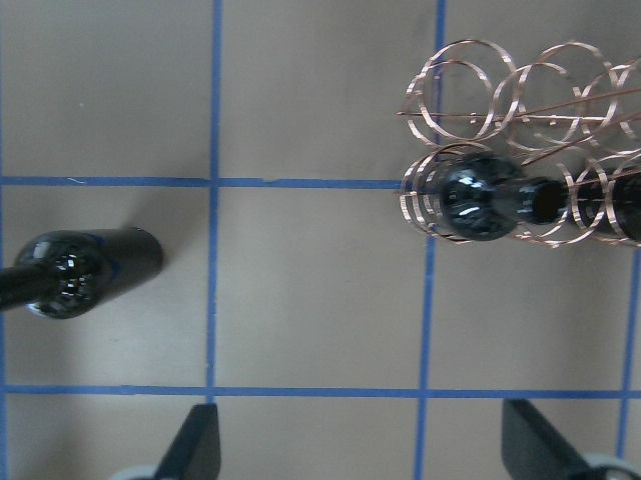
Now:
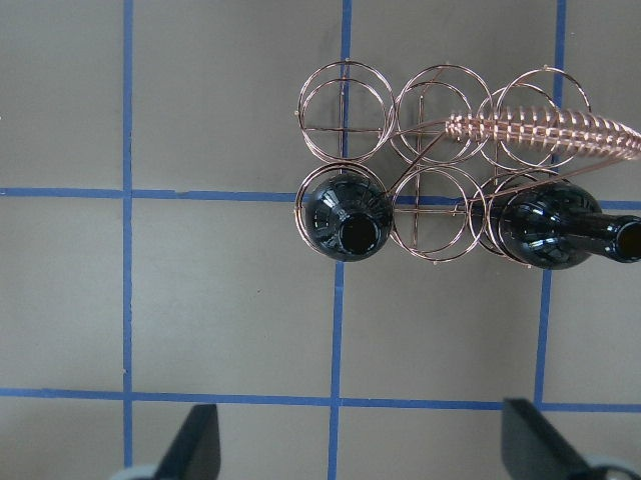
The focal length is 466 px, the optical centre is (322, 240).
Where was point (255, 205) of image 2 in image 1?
[345, 193]
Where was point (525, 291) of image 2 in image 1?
[615, 279]
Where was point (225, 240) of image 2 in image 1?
[314, 229]
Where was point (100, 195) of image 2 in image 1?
[185, 183]
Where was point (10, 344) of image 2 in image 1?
[88, 339]
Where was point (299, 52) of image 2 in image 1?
[392, 37]
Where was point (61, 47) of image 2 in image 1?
[145, 30]
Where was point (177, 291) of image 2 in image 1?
[264, 282]
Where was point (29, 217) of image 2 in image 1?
[110, 206]
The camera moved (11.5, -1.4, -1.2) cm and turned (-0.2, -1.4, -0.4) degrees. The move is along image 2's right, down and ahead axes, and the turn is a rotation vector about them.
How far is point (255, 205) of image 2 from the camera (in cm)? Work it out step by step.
Same point in image 1: (345, 193)
Lens distortion: small
Without the rotation = (345, 193) rotated by (0.2, 1.4, 0.4) degrees = (357, 191)
Shift in x = 357 − 255 = 102 px
Pixels from centre = 357 − 322 = 35 px
Depth = (focal length × move right − pixels from centre × move ahead) ÷ shift = (466 × 11.5 − 35 × (-1.2)) ÷ 102 = (5359 − (-42)) ÷ 102 = 5401 ÷ 102 = 53.0 cm
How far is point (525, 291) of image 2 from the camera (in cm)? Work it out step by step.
Same point in image 1: (615, 279)
Lens distortion: small
Without the rotation = (615, 279) rotated by (0.2, 1.4, 0.4) degrees = (631, 280)
Shift in x = 631 − 525 = 106 px
Pixels from centre = 631 − 322 = 309 px
Depth = (focal length × move right − pixels from centre × move ahead) ÷ shift = (466 × 11.5 − 309 × (-1.2)) ÷ 106 = (5359 − (-370.8)) ÷ 106 = 5729.8 ÷ 106 = 54.1 cm
